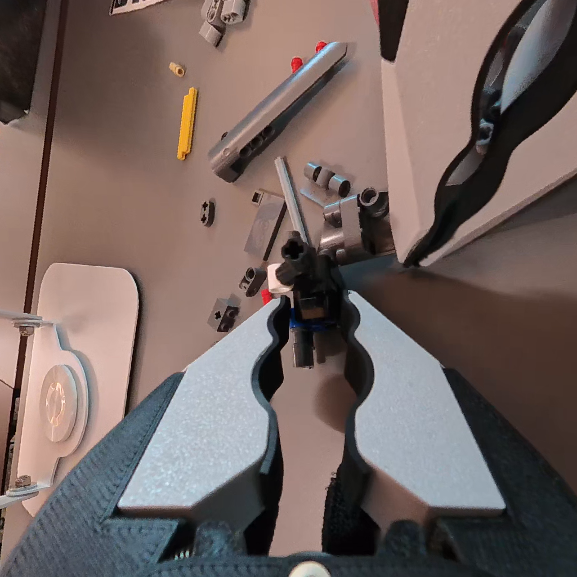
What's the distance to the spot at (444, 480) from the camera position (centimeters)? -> 6.1 centimeters
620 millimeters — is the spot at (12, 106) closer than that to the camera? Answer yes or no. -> yes
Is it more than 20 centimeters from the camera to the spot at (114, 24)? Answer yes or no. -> yes
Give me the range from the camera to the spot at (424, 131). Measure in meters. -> 0.091 meters
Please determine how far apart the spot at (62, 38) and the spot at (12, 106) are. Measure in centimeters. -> 9.4 centimeters
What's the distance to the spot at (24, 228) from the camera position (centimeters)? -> 41.9 centimeters
